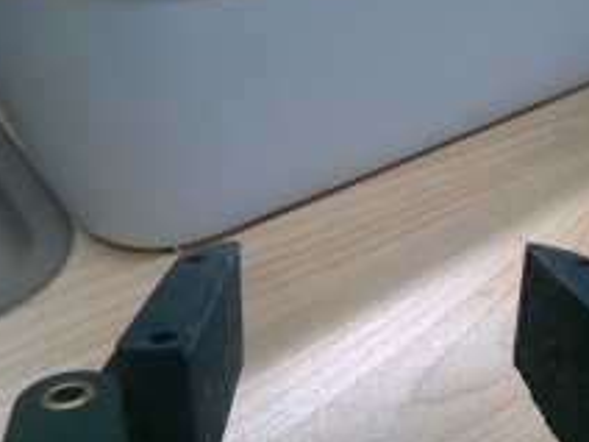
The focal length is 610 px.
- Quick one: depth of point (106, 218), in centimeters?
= 16.0
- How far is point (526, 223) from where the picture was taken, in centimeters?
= 19.0
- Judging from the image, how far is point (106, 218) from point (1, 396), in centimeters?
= 5.0
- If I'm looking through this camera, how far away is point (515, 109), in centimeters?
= 22.9
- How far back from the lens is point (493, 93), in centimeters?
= 21.0
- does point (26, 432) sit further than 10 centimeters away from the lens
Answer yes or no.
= No.
